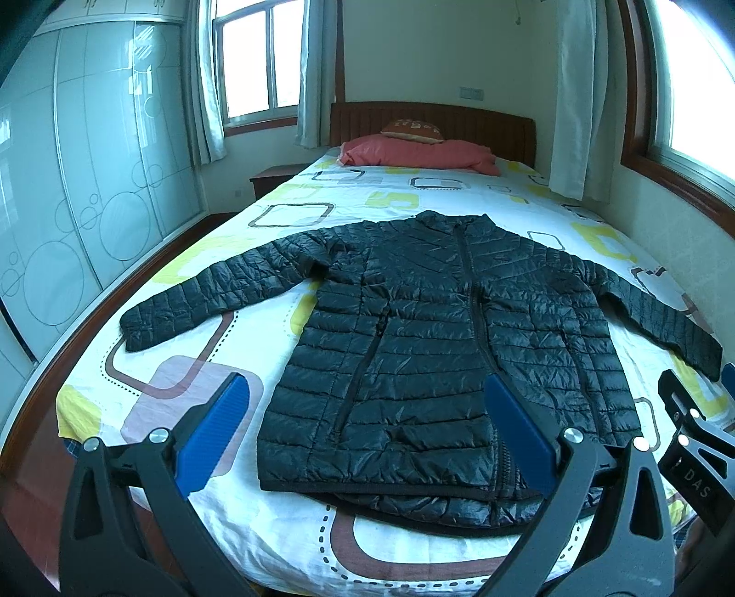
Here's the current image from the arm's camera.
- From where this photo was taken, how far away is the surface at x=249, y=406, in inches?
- ~12.2 in.
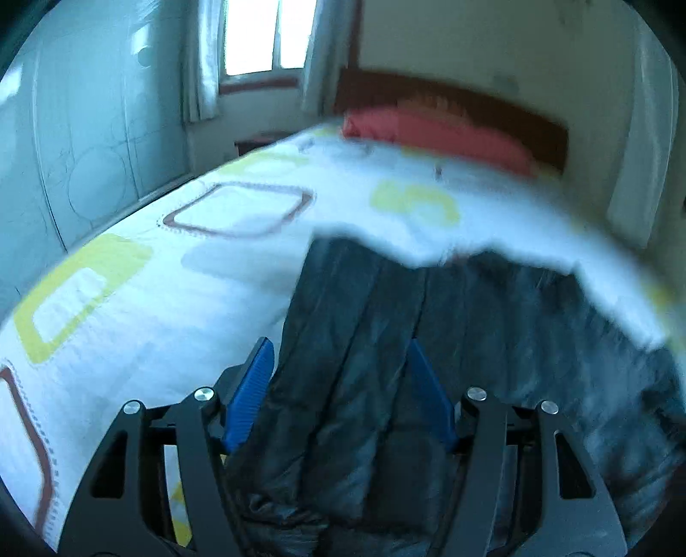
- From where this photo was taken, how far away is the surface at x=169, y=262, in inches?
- ~11.0 in.
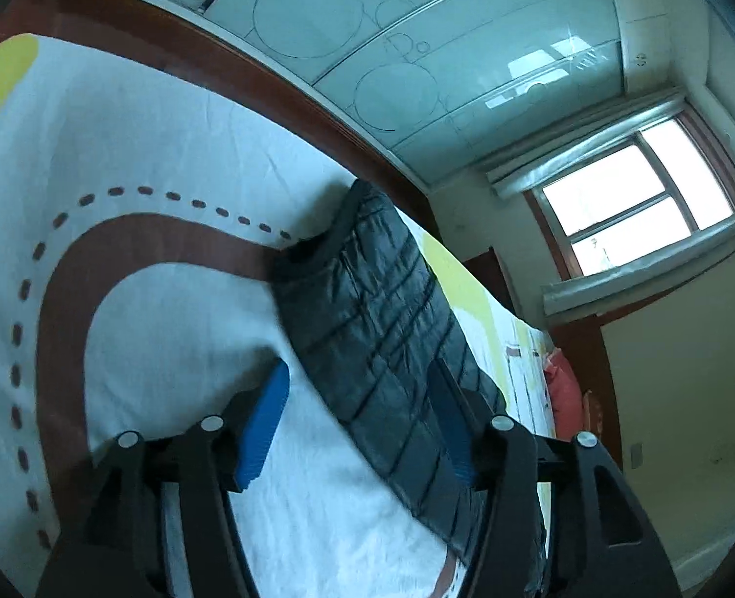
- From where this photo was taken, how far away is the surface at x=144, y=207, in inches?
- ~3.4 in.
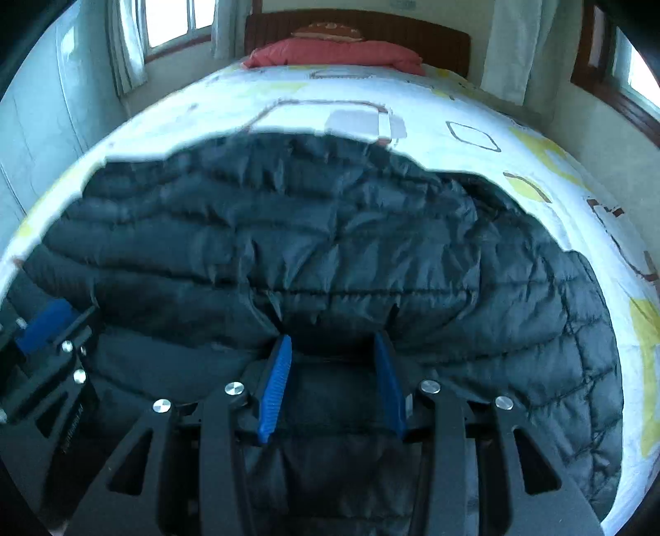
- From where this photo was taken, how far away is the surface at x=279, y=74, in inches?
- ~26.9 in.
